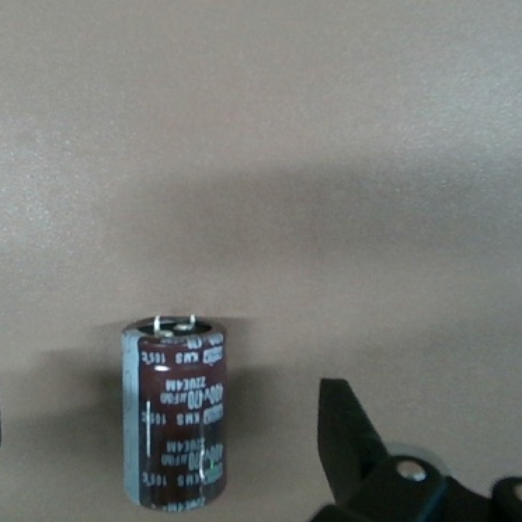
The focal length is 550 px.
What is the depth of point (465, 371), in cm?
17.1
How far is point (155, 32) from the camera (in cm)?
17.2
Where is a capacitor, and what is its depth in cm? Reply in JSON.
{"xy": [174, 354], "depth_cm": 14.3}
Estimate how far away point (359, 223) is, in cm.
17.1
